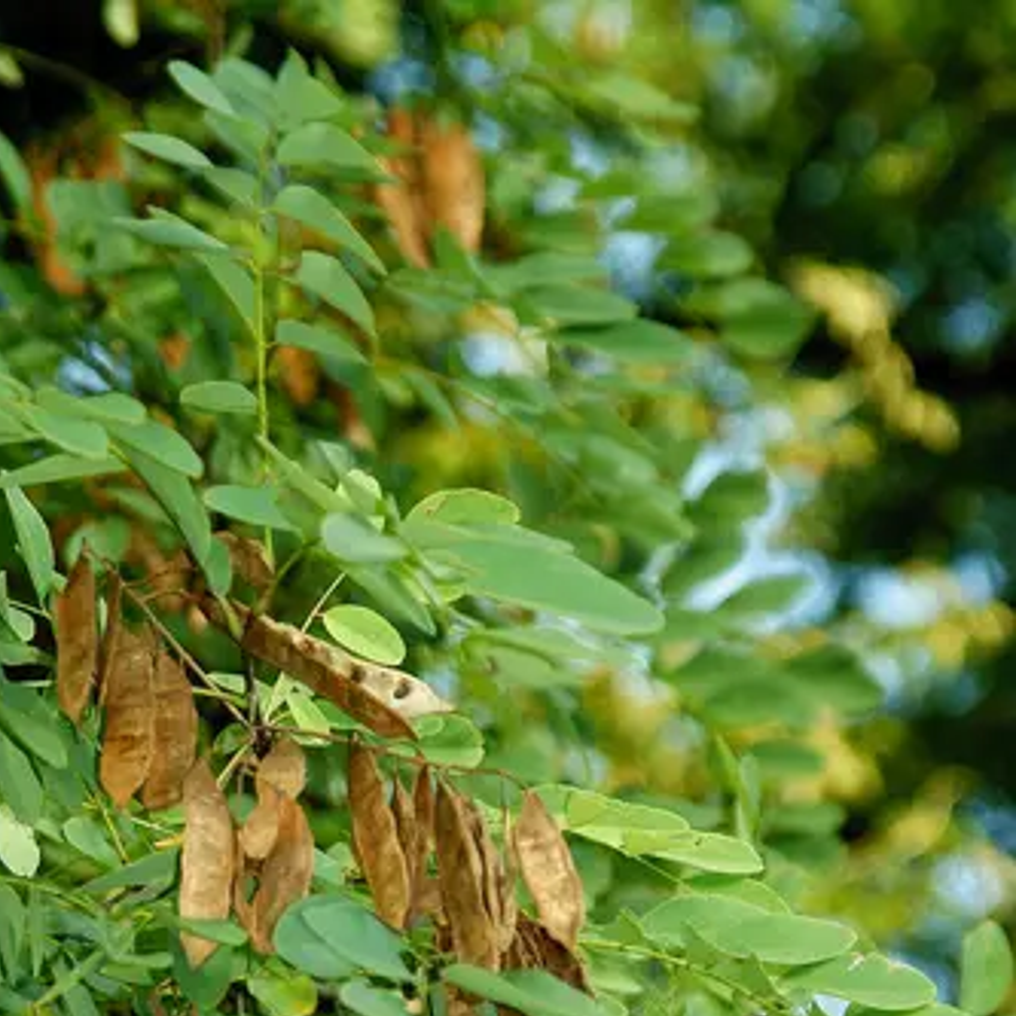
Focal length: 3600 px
What's the distance to the dried brown seed pod near x=343, y=675 from the camera position (cm)? 73.2 cm
Tell me the distance from the camera to the green leaf near x=535, y=575. I need it in cm. 73.5 cm
What's the distance to the spot at x=123, y=666 from the camera position (cm)? 75.7 cm
The spot at x=157, y=453 — depth (cm)? 79.4 cm
